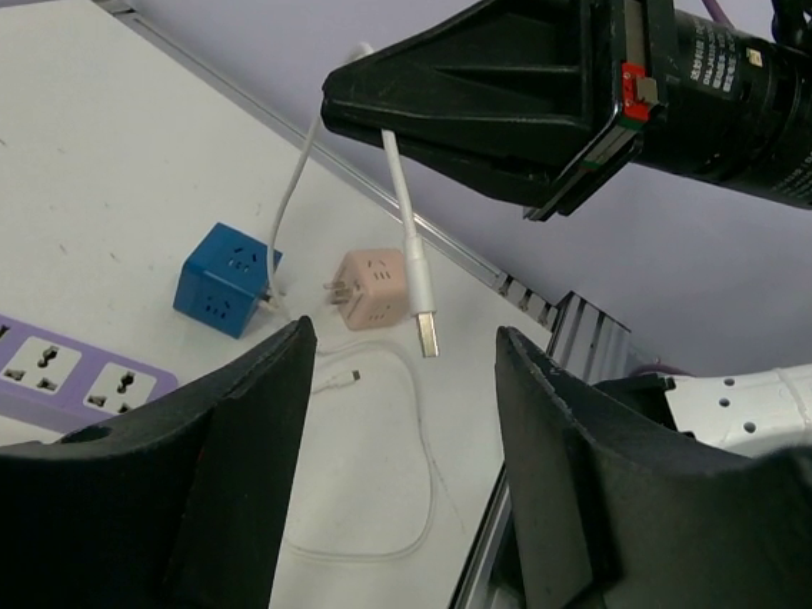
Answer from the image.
> Would a robot that believes the blue plug is further right than the beige adapter in this view be mistaken? Answer in JSON.
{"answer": "yes"}
> Which way, right or left, should the view swing so the shot moves off the beige adapter and onto the purple power strip? Answer in JSON.
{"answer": "left"}
> If the blue plug is the target, which direction of camera turn would correct the aim, right or left? Answer in JSON.
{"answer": "left"}
